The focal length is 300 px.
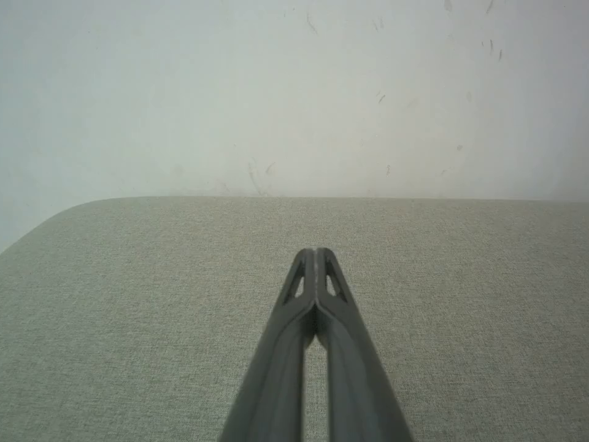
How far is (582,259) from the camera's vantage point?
296 millimetres

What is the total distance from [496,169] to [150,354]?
2.018ft

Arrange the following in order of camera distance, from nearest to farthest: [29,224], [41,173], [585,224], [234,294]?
[234,294]
[585,224]
[41,173]
[29,224]

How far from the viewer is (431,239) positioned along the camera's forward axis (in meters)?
0.341

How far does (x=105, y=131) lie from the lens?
594 millimetres

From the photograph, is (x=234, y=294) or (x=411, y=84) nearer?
(x=234, y=294)

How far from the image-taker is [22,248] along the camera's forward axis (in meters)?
0.409

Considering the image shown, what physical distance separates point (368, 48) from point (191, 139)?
35.1cm

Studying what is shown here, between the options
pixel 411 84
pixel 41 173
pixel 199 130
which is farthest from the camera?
pixel 41 173

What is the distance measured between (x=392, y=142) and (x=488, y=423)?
0.454 meters

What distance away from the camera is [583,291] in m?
0.257

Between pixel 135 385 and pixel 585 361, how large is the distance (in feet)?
1.086

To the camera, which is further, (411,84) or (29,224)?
(29,224)

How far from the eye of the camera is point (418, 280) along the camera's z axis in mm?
284

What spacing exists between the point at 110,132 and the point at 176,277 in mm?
422

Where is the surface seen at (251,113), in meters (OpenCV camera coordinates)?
(-0.075, -0.191, 0.541)

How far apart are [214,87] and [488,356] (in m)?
0.533

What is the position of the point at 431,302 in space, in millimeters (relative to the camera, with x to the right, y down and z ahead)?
(121, 73, 259)

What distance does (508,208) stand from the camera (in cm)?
40.5

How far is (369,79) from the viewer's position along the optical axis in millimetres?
484

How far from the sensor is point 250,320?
0.261m

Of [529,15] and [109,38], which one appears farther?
[109,38]

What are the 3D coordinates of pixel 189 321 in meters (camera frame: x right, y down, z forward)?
(-0.088, 0.085, 0.267)
